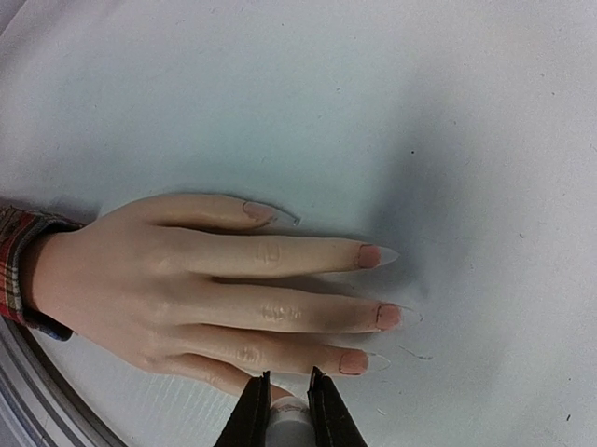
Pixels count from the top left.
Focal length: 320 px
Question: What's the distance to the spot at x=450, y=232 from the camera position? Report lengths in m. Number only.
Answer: 0.134

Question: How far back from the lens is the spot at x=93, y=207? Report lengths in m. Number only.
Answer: 0.184

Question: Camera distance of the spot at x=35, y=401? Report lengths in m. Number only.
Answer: 0.159

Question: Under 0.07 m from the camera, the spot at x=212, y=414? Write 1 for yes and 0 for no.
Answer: 0

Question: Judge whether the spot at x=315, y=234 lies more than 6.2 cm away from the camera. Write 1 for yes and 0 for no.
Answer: 1

